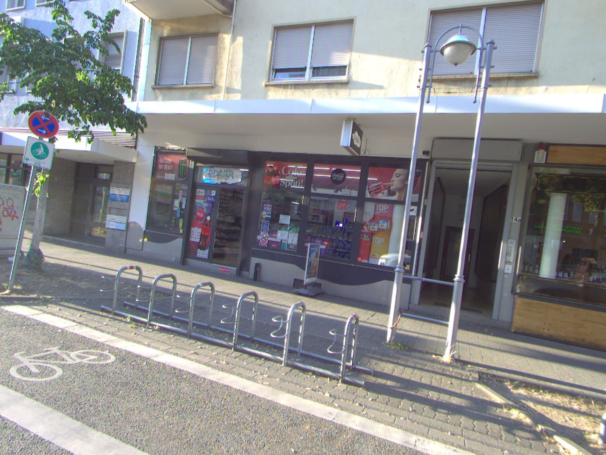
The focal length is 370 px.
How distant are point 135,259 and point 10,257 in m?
2.88

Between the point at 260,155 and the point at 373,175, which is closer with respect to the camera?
the point at 373,175

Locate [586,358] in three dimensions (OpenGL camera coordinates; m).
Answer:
(4.74, -2.10, -6.16)

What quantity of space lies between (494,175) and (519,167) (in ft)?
4.50

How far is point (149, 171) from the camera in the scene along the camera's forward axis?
37.7ft

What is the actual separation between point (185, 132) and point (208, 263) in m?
3.64

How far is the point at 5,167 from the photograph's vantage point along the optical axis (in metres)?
15.1

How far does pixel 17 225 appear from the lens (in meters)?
8.93

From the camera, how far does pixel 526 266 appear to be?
899 cm

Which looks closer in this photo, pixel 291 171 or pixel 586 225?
pixel 291 171

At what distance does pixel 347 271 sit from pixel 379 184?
209 centimetres

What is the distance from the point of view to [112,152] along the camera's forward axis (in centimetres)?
1079

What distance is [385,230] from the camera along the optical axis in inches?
337

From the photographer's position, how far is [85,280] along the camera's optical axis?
7411 millimetres

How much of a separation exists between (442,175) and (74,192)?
42.3 ft

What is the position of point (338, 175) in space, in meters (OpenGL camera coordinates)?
(0.85, 1.20, -9.03)

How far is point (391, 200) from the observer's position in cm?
850

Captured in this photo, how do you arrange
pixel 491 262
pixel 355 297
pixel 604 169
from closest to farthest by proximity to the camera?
pixel 604 169 < pixel 355 297 < pixel 491 262

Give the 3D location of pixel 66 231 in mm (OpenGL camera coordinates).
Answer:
(-8805, -150, -13956)

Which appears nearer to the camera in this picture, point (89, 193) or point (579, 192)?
point (579, 192)

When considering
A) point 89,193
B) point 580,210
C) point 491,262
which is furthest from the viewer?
point 580,210

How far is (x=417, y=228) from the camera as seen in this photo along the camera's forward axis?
813 cm

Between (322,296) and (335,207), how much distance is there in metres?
6.58
